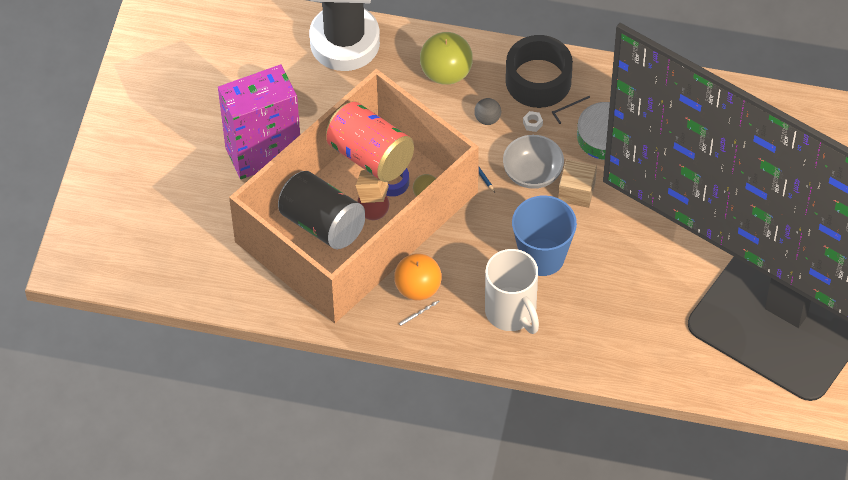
est. distance the mug near (512, 291) to the bowl near (533, 161): 0.2 metres
the nut near (532, 117) → pixel (262, 79) length: 0.4 metres
3D dist pixel (783, 113) to pixel (687, 202): 0.3 metres
distance between pixel (586, 232) and pixel (606, 417): 0.8 metres
which farther pixel (783, 113) or the bowl near (533, 161): the bowl near (533, 161)
depth to the nut near (532, 117): 4.0 metres
the mug near (512, 291) observed depth: 3.9 metres
